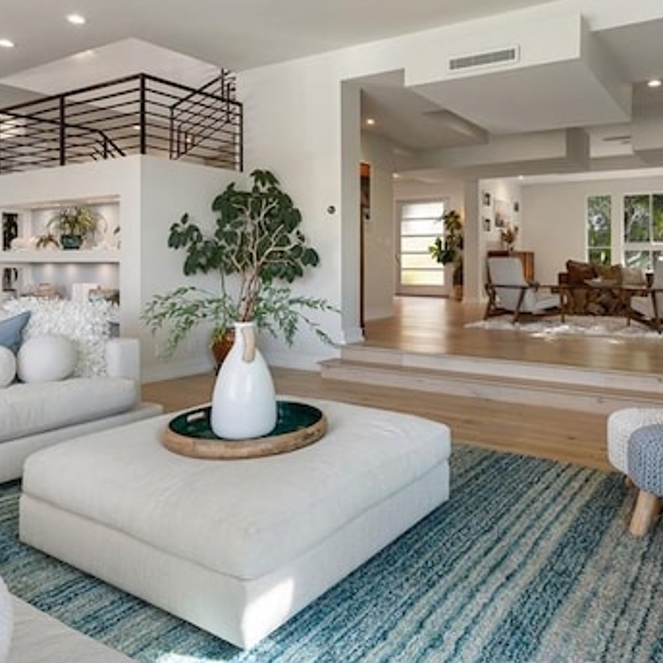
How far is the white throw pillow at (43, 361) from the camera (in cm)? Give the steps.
Edge pixels: (16, 358), (78, 358)
Physical size ≈ 31.8 cm
Size in the image = 78 - 16 = 62 px
Focal length ≈ 580 px
Depth = focal length * physical size / size in the image = 580 * 31.8 / 62 = 297.5 cm
